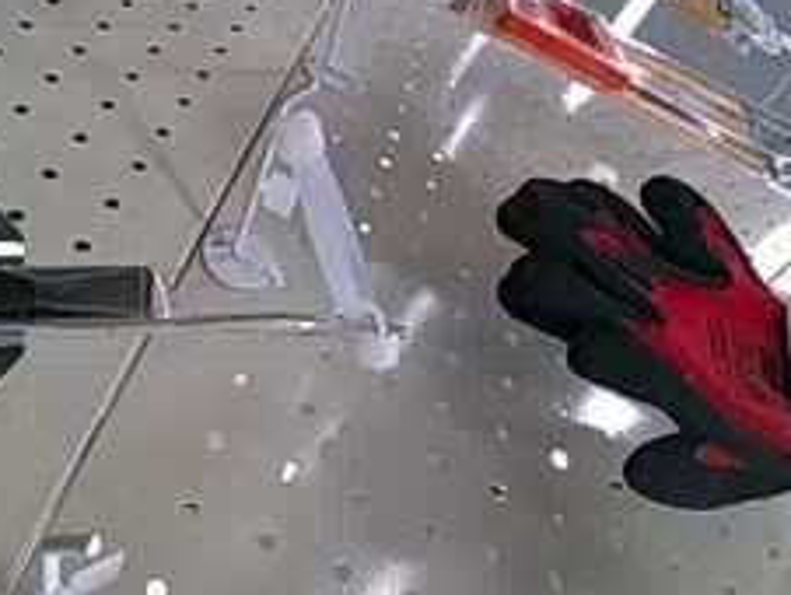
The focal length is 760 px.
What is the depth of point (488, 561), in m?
0.29
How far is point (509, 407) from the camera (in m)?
0.34
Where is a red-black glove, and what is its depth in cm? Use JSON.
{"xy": [645, 292], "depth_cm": 28.6}
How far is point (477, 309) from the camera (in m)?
0.38
